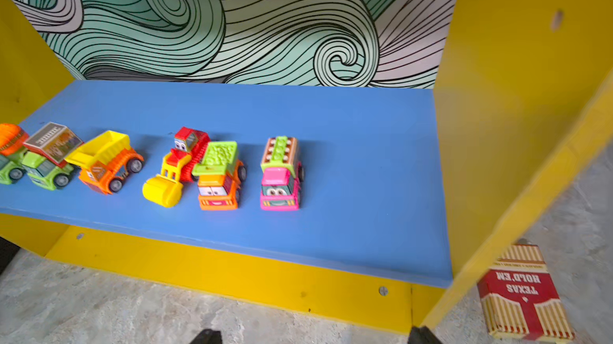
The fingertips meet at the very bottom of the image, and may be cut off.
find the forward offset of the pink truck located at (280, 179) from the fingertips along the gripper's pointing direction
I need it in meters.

About 0.114 m, forward only.

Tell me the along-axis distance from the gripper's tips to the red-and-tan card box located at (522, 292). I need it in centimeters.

13.9 cm or so.

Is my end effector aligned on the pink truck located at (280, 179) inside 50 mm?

Yes.

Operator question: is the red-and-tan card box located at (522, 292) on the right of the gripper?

Yes.

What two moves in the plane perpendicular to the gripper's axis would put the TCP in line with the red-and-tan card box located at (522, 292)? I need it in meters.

Go 0.217 m right and 0.121 m down.

